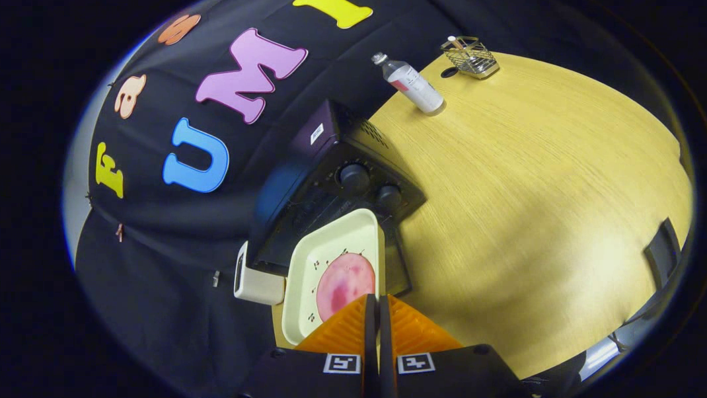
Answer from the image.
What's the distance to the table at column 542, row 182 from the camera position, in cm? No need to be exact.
roughly 19 cm

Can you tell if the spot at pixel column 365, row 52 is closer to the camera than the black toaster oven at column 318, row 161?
no

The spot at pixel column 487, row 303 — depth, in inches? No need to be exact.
roughly 8 in

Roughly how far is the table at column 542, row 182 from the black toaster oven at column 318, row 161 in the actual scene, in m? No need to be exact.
roughly 0.28 m

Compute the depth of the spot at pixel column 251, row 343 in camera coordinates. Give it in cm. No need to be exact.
roughly 66 cm

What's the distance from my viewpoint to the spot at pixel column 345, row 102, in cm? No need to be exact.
roughly 70 cm

